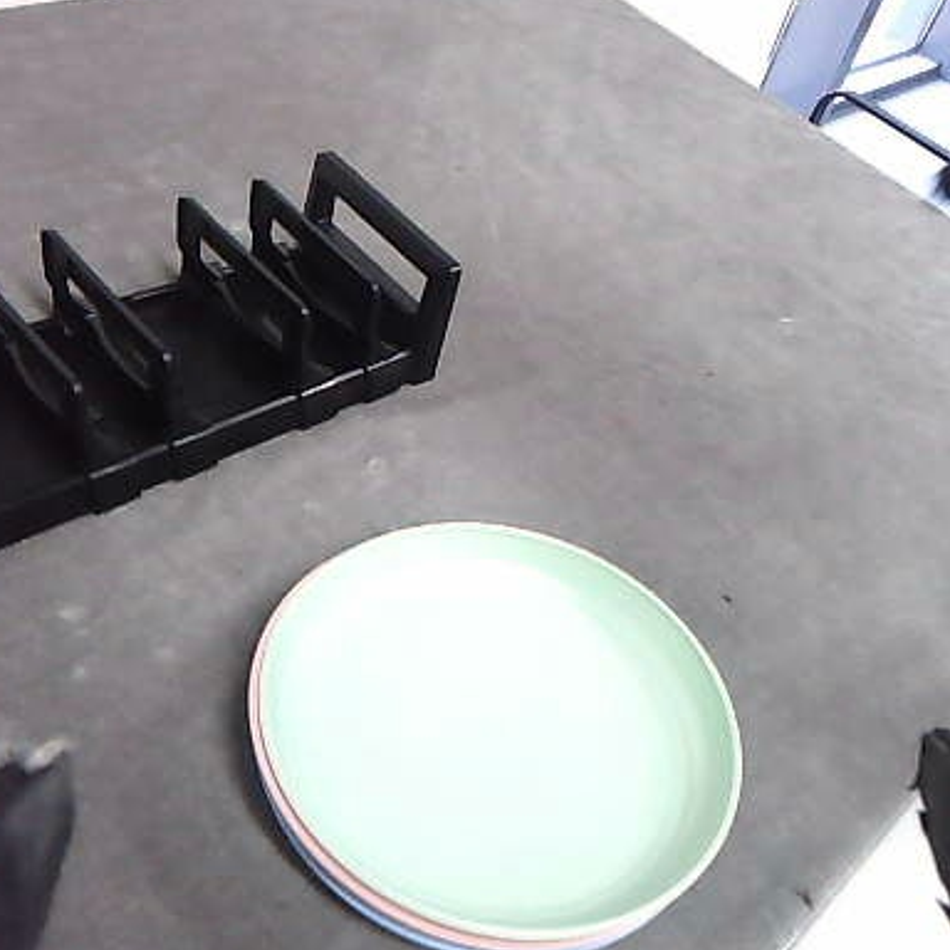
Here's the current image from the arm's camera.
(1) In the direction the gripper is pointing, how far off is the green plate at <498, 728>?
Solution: 32.5 cm in the pointing direction.
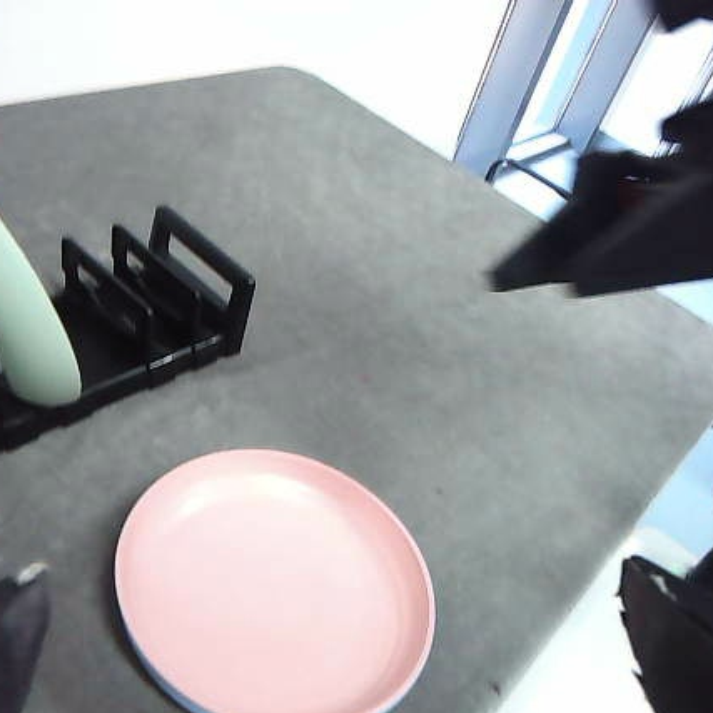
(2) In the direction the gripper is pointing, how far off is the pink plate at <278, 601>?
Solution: 30.6 cm in the pointing direction.
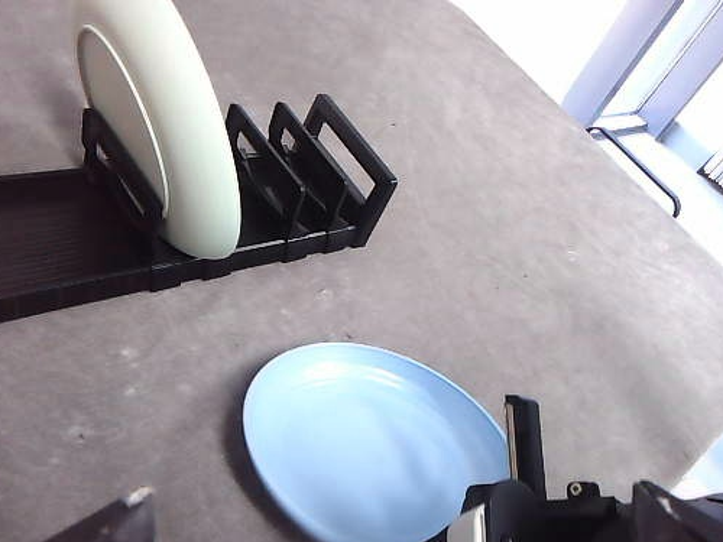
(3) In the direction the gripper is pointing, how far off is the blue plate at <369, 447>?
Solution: 31.1 cm in the pointing direction.
